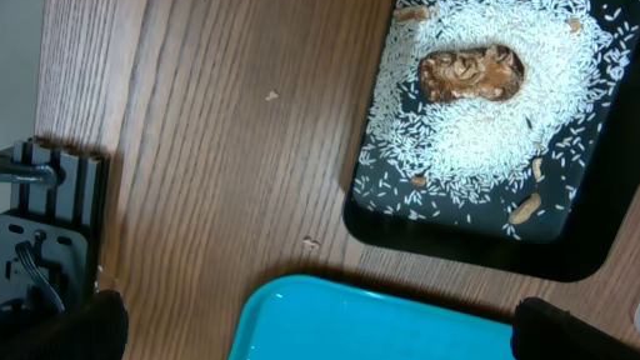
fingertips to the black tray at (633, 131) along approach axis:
19 cm
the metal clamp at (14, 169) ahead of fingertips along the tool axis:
18 cm
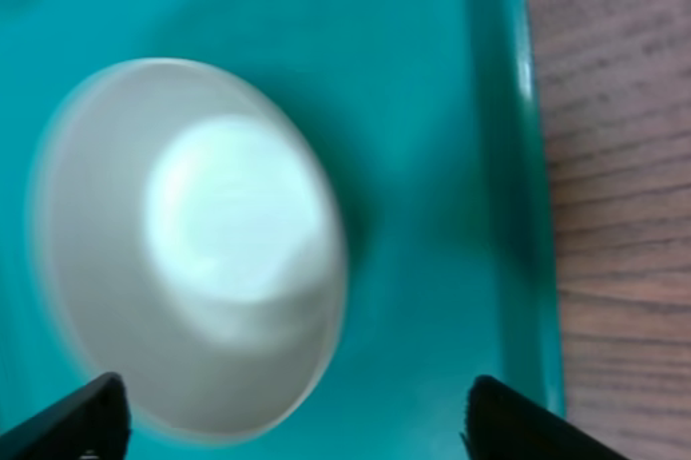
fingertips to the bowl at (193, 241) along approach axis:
8 cm
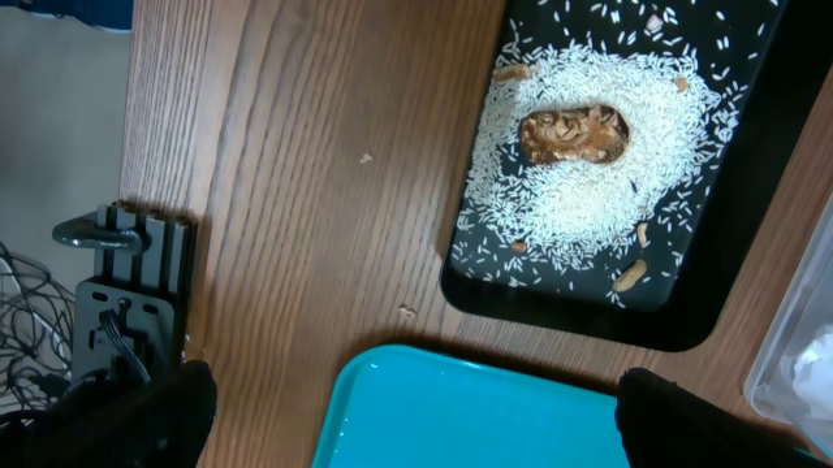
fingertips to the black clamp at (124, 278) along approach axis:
18 cm
